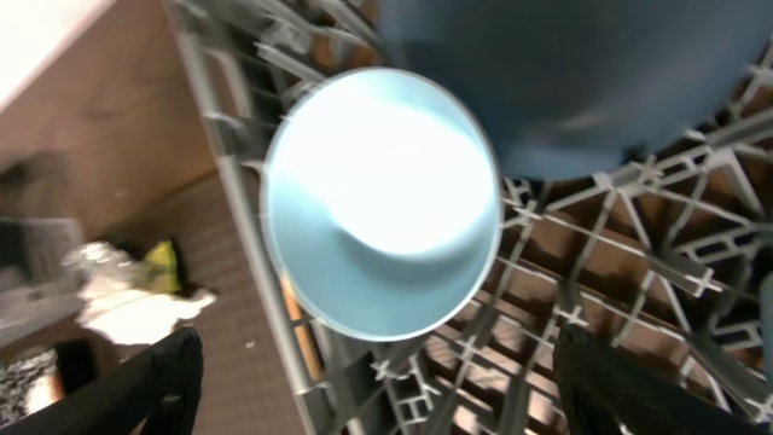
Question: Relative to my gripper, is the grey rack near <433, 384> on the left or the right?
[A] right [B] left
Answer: [A] right

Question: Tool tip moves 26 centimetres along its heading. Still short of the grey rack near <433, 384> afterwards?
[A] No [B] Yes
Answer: [A] No

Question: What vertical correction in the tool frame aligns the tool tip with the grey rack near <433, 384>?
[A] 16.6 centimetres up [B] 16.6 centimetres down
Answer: [B] 16.6 centimetres down

